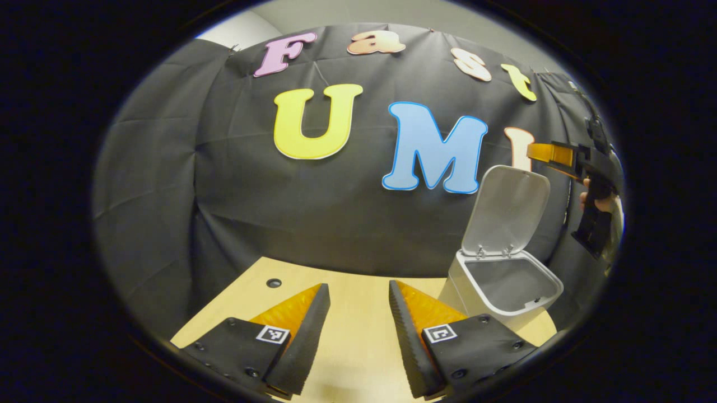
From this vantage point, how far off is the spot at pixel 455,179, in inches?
22.3 in.
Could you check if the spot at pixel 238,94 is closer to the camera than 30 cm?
No.
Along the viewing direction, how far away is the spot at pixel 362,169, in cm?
60.9 cm.
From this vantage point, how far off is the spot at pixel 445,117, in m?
0.522 m.
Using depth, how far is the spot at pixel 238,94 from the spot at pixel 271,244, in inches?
33.6 in.
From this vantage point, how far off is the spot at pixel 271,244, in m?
0.714 m.
